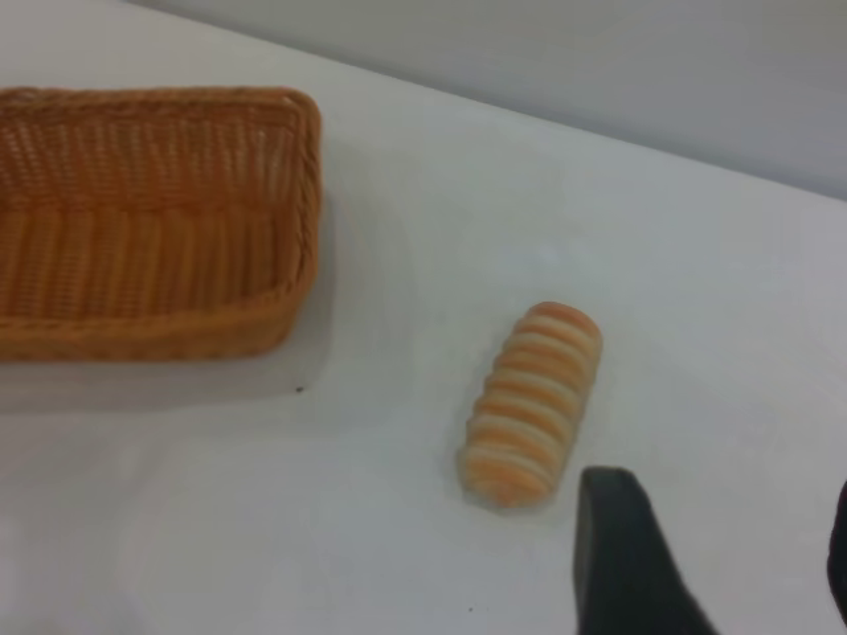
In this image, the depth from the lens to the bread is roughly 48.4 centimetres.
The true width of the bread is 6.1 centimetres.
